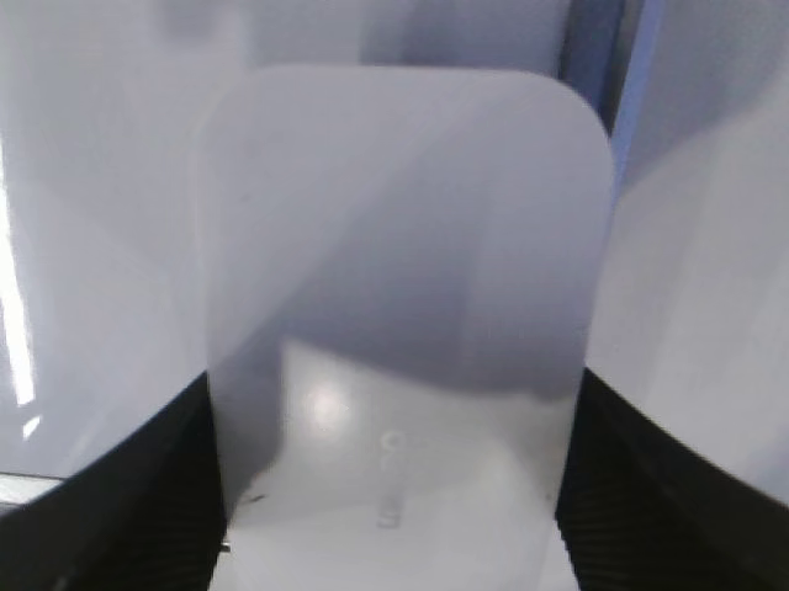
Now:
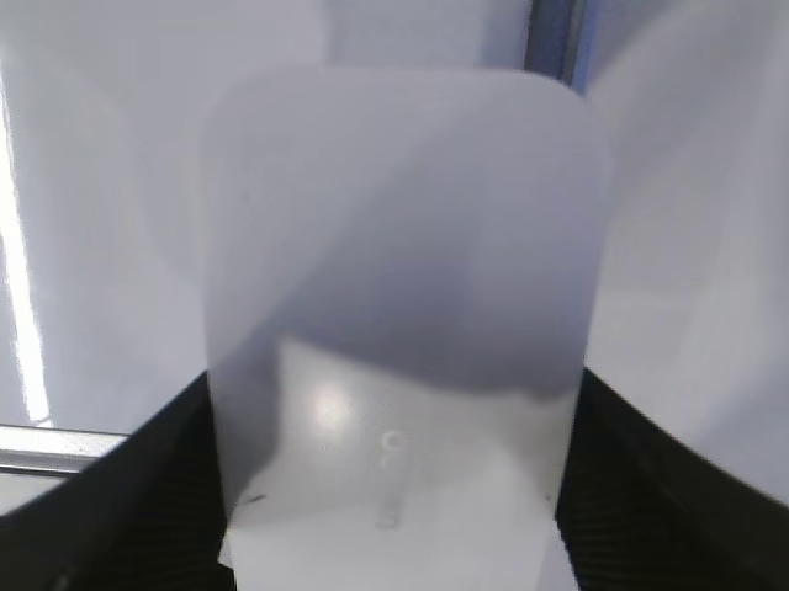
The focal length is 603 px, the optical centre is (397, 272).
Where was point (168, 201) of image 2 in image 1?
[88, 201]
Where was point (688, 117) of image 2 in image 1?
[769, 101]
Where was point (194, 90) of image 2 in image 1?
[116, 55]
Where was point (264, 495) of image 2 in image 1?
moved
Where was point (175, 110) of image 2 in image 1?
[93, 81]
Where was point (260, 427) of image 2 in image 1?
moved
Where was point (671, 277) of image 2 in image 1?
[733, 305]
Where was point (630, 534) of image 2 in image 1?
on the gripper
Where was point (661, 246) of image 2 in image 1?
[723, 267]
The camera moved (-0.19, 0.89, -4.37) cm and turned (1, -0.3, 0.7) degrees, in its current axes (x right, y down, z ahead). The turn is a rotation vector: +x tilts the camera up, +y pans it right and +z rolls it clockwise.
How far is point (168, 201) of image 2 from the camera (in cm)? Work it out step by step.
Match in image 1: (88, 201)
Lens distortion: small
Corrected for the turn = (88, 201) rotated by (-1, 0.3, -0.7) degrees = (92, 216)
Shift in x = 92 - 168 = -76 px
Pixels from centre = 92 - 397 = -305 px
Depth = (focal length * move right - pixels from centre * move ahead) / shift = (603 * (-0.19) - (-305) * (-4.37)) / (-76) = (-114.57 - 1332.85) / (-76) = -1447.42 / (-76) = 19.0 cm
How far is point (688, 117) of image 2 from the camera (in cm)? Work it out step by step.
Match in image 1: (769, 101)
Lens distortion: small
Corrected for the turn = (769, 101) rotated by (-1, 0.3, -0.7) degrees = (770, 107)
Shift in x = 770 - 688 = 82 px
Pixels from centre = 770 - 397 = 373 px
Depth = (focal length * move right - pixels from centre * move ahead) / shift = (603 * (-0.19) - 373 * (-4.37)) / 82 = (-114.57 - (-1630.01)) / 82 = 1515.44 / 82 = 18.5 cm
